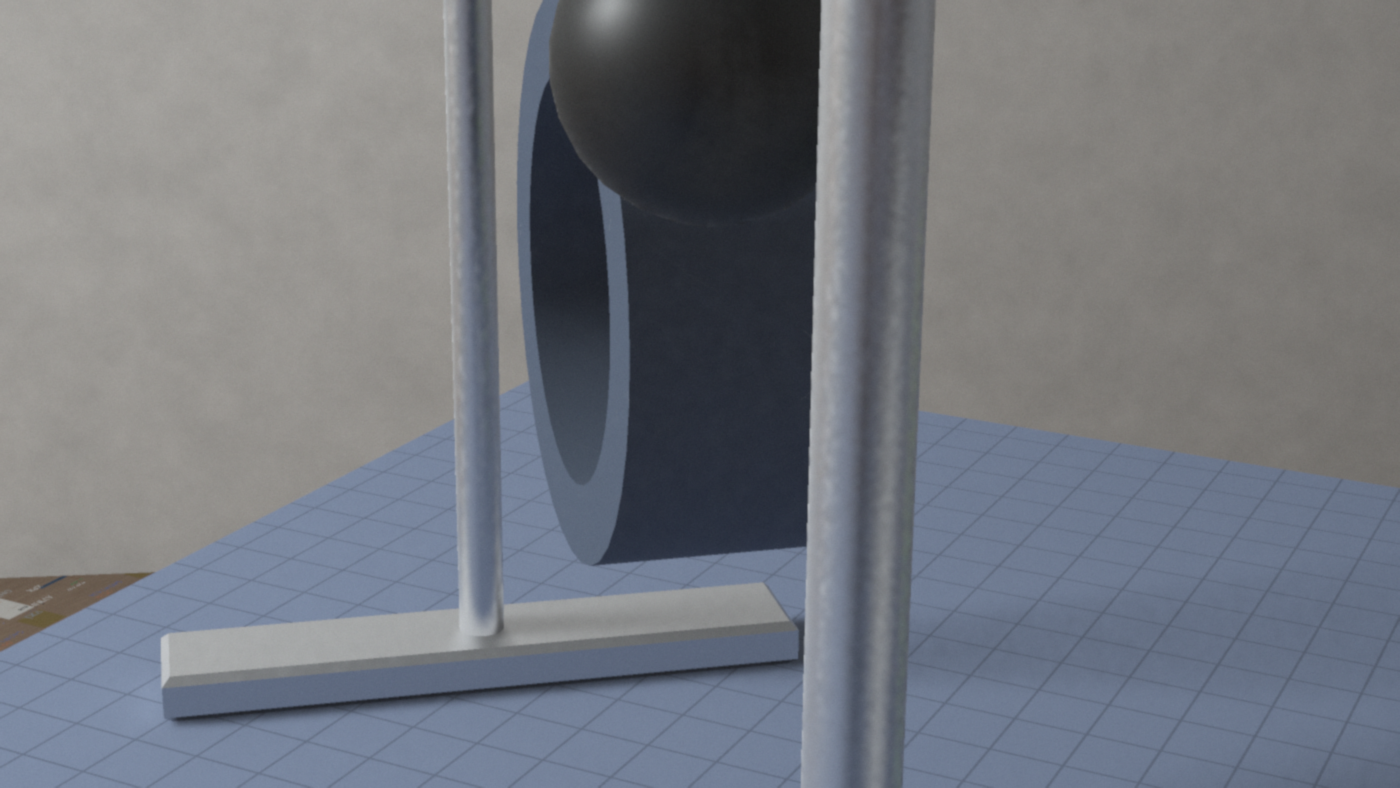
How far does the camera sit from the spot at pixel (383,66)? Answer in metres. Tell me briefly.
Roughly 2.570 metres.
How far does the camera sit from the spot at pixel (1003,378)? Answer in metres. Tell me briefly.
Roughly 2.787 metres.
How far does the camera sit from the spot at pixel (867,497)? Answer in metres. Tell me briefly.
Roughly 0.228 metres.
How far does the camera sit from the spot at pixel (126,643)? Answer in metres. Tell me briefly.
Roughly 0.580 metres.
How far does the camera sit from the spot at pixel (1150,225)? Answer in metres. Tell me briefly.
Roughly 2.749 metres.
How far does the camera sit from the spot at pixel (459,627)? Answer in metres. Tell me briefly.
Roughly 0.562 metres.
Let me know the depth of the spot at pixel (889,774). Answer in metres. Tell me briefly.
Estimated at 0.240 metres.
